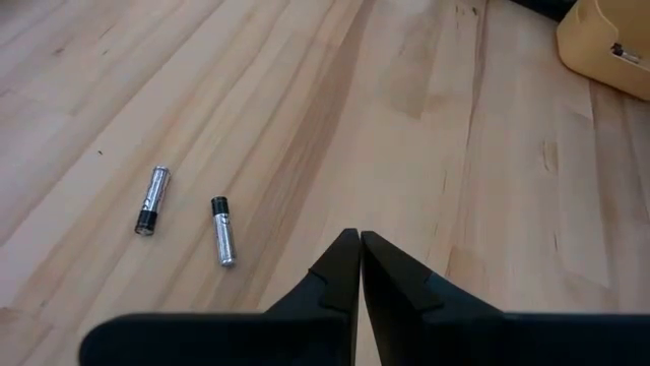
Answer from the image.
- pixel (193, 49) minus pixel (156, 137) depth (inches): 1.7
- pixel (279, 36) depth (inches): 11.8
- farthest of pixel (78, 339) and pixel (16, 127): pixel (16, 127)
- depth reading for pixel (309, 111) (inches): 10.5
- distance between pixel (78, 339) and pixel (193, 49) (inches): 8.6
